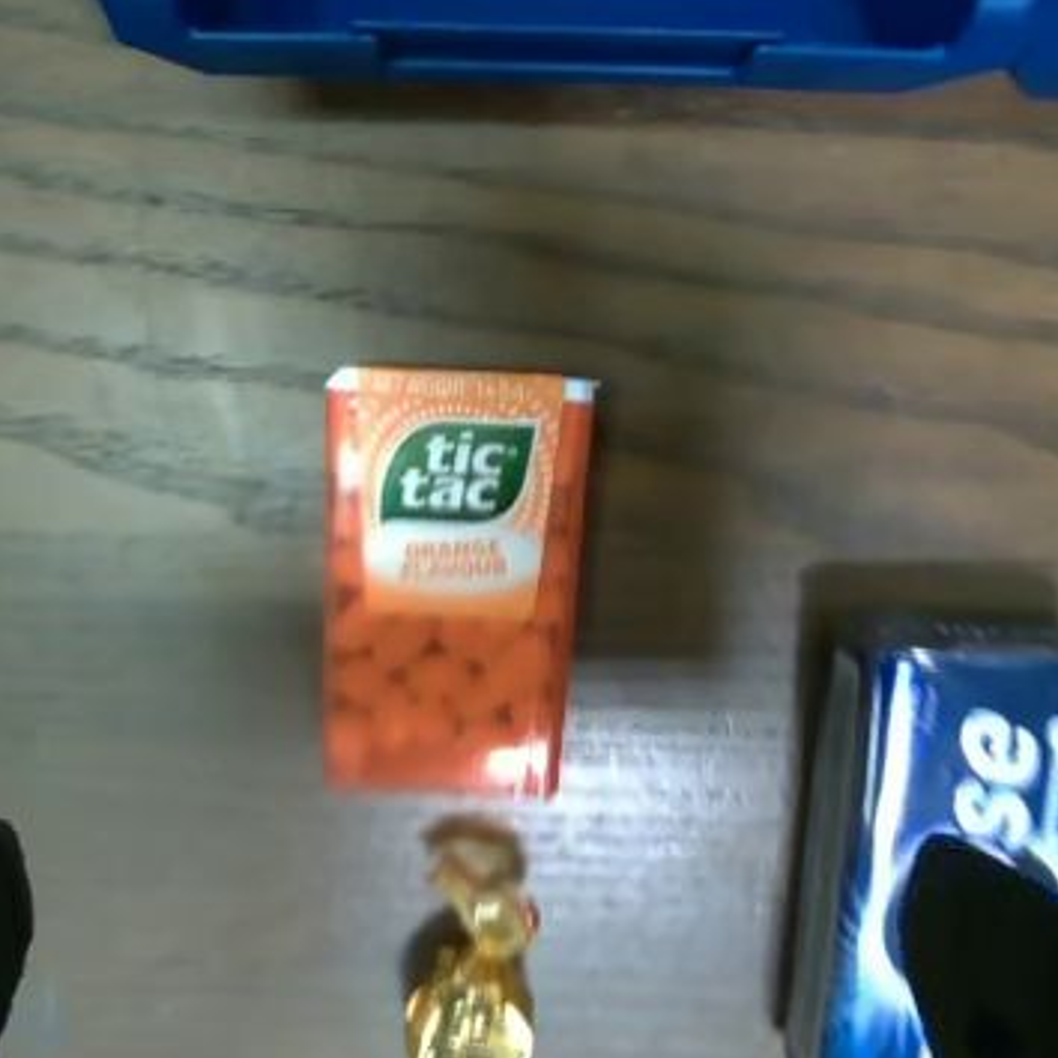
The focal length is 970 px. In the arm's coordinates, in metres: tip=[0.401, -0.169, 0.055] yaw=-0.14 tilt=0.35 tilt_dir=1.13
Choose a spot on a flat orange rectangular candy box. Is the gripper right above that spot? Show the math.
Flat orange rectangular candy box: pixel (449, 578)
Where the gripper would land: (432, 728)
Gap right in the picture ≈ 0.002 m
Gap up in the picture ≈ 0.023 m
Picture right, in the arm's axes = (cos(yaw), sin(yaw)) = (cos(-0.14), sin(-0.14)) = (0.990, -0.140)
Picture up, in the arm's axes = (-sin(yaw), cos(yaw)) = (0.140, 0.990)
Move = gap right * picture right + gap up * picture up = 0.002 * (0.990, -0.140) + 0.023 * (0.140, 0.990) = (0.005, 0.022) m
Target = tip + move = (0.401, -0.169) + (0.005, 0.022) = (0.406, -0.147) m
Length of the move = sqrt(0.005^2 + 0.022^2) = 0.023 m
Lined up (within 0.02 m)? 0.023 >= 0.02, so no
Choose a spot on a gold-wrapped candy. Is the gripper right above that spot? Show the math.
Gold-wrapped candy: pixel (473, 966)
Where the gripper would land: (432, 728)
Gap right in the picture ≈ 0.007 m
Gap up in the picture ≈ -0.043 m
Picture right, in the arm's axes = (cos(yaw), sin(yaw)) = (cos(-0.14), sin(-0.14)) = (0.990, -0.140)
Picture up, in the arm's axes = (-sin(yaw), cos(yaw)) = (0.140, 0.990)
Move = gap right * picture right + gap up * picture up = 0.007 * (0.990, -0.140) + (-0.043) * (0.140, 0.990) = (0.001, -0.044) m
Target = tip + move = (0.401, -0.169) + (0.001, -0.044) = (0.402, -0.213) m
Length of the move = sqrt(0.001^2 + (-0.044)^2) = 0.044 m
Lined up (within 0.02 m)? 0.044 >= 0.02, so no
